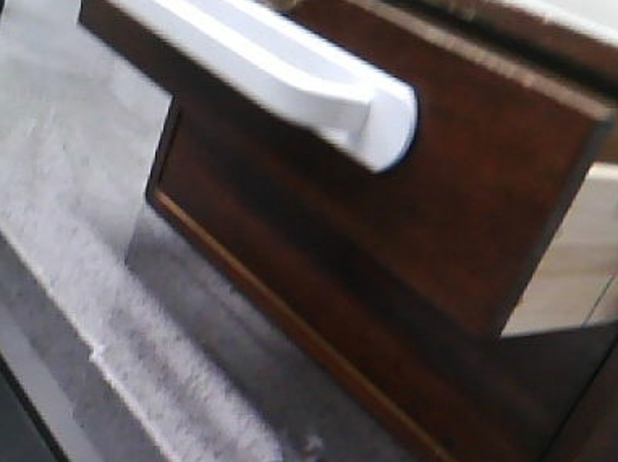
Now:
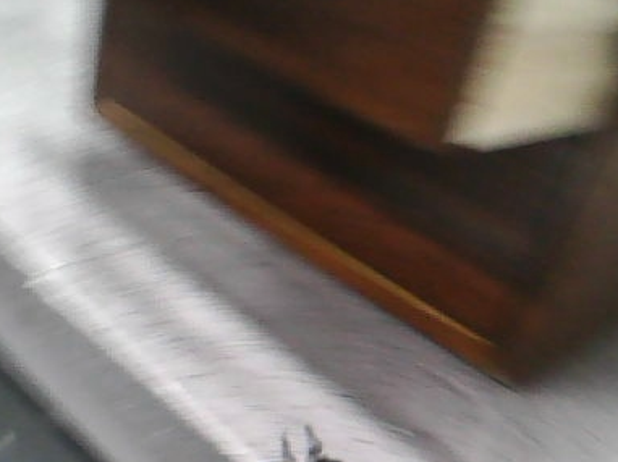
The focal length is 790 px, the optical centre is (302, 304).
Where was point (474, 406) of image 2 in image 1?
out of view
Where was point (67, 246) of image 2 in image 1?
[122, 327]
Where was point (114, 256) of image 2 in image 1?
[161, 345]
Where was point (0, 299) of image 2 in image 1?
[47, 365]
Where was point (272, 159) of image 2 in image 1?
[322, 284]
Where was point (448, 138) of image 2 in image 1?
[493, 328]
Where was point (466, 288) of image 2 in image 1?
[481, 448]
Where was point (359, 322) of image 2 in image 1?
[375, 457]
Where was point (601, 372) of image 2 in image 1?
out of view
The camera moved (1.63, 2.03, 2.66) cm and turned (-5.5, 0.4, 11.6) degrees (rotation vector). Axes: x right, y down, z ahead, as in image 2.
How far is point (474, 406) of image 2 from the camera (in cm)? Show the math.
Match in image 1: out of view, so can't triangulate
Depth: about 31.8 cm
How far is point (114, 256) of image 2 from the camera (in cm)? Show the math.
Match in image 1: (161, 345)
Lens distortion: small
Without the rotation = (161, 345) rotated by (5.5, -0.4, -11.6) degrees = (159, 298)
Shift in x = 159 - 114 = 45 px
Pixels from centre = 159 - 302 = -143 px
Depth = (focal length * move right - pixels from centre * move ahead) / shift = (790 * 1.63 - (-143) * 2.66) / 45 = (1287.7 - (-380.38)) / 45 = 1668.08 / 45 = 37.1 cm
